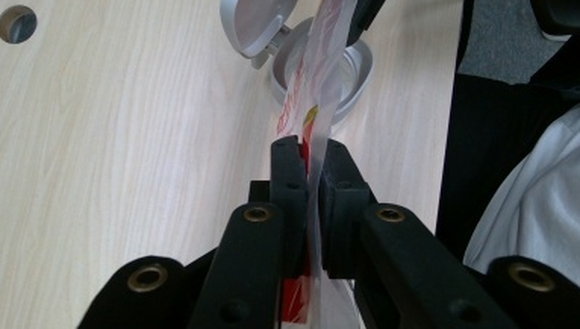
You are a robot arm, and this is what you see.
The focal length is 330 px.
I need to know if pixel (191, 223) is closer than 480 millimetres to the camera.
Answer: yes
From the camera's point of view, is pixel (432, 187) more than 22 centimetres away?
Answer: yes
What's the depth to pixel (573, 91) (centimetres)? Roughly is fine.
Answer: 39 centimetres
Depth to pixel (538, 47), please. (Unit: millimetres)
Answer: 969 millimetres
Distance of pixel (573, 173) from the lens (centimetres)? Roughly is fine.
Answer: 33 centimetres
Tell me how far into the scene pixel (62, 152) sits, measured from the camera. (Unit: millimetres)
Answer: 360 millimetres
